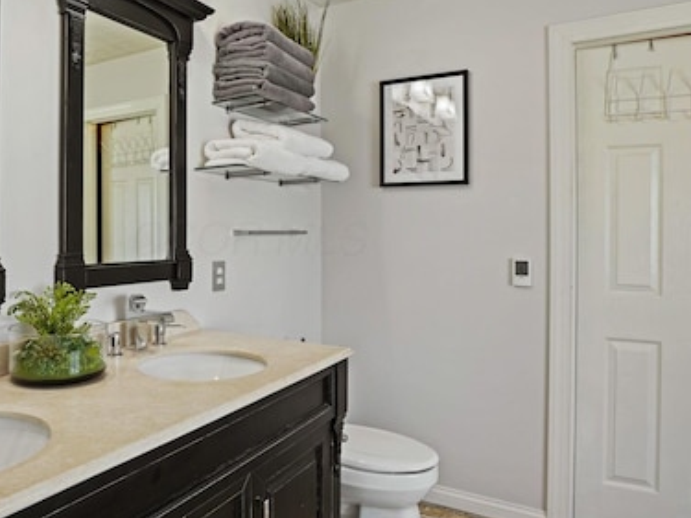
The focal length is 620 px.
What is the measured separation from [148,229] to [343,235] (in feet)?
3.97

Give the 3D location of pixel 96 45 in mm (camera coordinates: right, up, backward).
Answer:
(-714, 616, -1690)

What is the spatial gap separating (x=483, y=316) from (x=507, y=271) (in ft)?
0.68

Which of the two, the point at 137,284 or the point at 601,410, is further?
the point at 601,410

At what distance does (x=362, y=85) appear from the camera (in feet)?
9.48

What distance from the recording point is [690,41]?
2.50 meters

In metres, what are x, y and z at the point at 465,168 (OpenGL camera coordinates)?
(0.49, 0.38, -2.72)

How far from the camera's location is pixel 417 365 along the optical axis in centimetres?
284

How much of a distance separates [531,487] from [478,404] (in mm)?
365

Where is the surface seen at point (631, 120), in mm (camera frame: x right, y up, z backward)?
(1079, 537, -2583)

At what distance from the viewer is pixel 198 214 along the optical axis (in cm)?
214

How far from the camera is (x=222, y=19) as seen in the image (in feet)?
7.34

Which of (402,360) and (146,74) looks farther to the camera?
(402,360)

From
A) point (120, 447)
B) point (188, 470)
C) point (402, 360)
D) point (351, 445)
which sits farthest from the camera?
point (402, 360)

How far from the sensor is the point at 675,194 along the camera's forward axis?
254 cm

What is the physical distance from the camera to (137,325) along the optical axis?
5.91 ft

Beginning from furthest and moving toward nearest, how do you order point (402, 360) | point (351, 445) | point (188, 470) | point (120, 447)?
1. point (402, 360)
2. point (351, 445)
3. point (188, 470)
4. point (120, 447)

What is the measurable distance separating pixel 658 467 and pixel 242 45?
2.21 meters

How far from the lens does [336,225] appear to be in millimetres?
2974

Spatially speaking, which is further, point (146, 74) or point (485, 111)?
point (485, 111)

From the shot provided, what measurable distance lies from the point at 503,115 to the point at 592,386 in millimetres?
1136

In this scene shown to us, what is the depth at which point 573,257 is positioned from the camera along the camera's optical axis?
2.64 m

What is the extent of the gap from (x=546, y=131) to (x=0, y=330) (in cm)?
210
